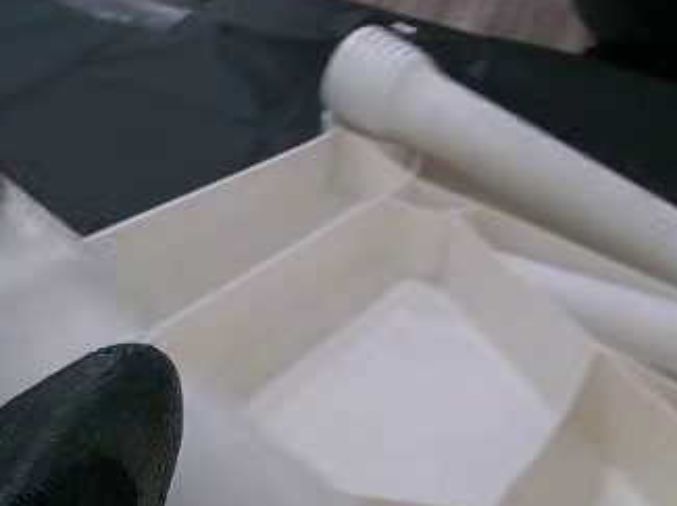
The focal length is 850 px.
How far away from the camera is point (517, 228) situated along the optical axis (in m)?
0.361

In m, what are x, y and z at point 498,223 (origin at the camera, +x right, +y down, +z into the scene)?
(0.071, -0.013, 0.364)

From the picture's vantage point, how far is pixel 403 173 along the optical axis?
0.392 metres

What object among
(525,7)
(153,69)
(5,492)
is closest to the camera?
(5,492)

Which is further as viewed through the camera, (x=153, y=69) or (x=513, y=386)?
(x=153, y=69)

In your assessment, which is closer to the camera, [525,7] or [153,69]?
[153,69]

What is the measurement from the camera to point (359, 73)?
417 millimetres

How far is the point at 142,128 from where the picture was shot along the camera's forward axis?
45.5cm

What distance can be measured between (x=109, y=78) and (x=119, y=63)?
0.089ft

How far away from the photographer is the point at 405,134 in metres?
0.405

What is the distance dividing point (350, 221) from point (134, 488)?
0.256 meters

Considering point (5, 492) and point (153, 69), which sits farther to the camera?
point (153, 69)

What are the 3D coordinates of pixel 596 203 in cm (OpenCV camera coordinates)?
(11.2, -2.1, 35.9)

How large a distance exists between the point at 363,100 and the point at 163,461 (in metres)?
0.334

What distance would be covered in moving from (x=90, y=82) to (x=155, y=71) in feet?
0.152

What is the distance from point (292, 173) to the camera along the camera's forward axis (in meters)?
0.373

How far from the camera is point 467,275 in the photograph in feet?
1.099

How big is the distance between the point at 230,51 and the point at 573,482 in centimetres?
42.7

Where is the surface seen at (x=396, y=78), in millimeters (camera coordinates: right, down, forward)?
(29, -84, 407)

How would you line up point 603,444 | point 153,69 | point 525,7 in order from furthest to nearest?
point 525,7
point 153,69
point 603,444

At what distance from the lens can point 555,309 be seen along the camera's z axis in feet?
0.938

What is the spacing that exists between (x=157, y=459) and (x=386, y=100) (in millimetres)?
332

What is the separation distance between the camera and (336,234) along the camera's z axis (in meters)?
0.325
